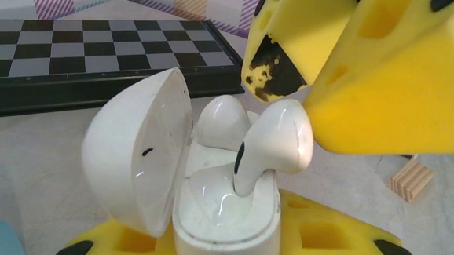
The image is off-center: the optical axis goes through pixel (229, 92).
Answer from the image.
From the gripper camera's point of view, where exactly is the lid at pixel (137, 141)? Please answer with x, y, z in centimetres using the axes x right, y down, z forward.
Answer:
(-1.6, 0.8, 5.2)
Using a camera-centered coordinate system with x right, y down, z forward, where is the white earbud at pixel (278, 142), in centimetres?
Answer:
(0.9, 0.9, 5.7)
